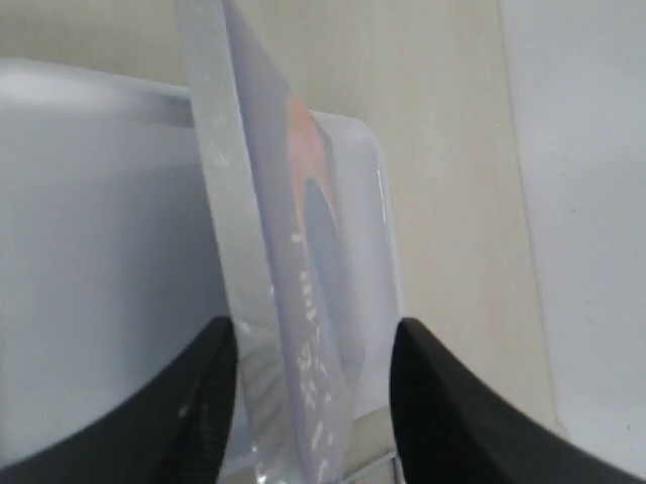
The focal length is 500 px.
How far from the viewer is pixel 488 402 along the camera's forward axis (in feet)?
0.269

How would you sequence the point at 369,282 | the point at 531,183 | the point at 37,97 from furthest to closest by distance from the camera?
the point at 531,183 → the point at 369,282 → the point at 37,97

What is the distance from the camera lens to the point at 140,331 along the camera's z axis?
239 mm

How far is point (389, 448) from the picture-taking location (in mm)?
342

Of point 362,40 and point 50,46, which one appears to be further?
point 362,40

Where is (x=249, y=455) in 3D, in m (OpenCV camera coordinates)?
(-0.039, 0.126, 0.271)

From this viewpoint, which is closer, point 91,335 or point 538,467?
point 538,467

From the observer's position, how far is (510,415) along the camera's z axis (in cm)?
7.8

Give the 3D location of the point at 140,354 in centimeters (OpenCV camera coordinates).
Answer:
(-8.6, 6.3, 23.7)

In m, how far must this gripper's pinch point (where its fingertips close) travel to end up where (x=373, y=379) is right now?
0.235

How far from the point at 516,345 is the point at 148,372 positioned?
363mm

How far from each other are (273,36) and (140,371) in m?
0.217

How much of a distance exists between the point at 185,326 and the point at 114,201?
71mm

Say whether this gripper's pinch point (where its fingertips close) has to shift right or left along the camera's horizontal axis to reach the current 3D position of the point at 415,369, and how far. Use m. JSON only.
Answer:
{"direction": "right", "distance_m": 0.019}

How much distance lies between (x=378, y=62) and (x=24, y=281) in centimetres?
29.8

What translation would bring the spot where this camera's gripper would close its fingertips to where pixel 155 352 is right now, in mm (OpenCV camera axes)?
(-80, 32, 122)

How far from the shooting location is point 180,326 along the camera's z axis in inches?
9.94

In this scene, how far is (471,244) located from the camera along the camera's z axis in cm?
45.6

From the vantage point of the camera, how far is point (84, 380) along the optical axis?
0.219m

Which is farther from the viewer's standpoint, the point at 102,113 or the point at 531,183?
the point at 531,183

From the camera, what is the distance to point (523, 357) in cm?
48.3

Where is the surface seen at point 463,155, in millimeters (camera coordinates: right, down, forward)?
(134, -62, 470)

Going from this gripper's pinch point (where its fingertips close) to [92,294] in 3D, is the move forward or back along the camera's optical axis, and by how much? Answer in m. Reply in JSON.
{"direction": "forward", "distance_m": 0.106}

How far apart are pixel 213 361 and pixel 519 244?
0.481 metres

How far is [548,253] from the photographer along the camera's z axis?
0.529 meters

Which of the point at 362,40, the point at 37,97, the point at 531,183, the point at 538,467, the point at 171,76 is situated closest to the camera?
the point at 538,467

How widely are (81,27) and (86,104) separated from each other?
37 millimetres
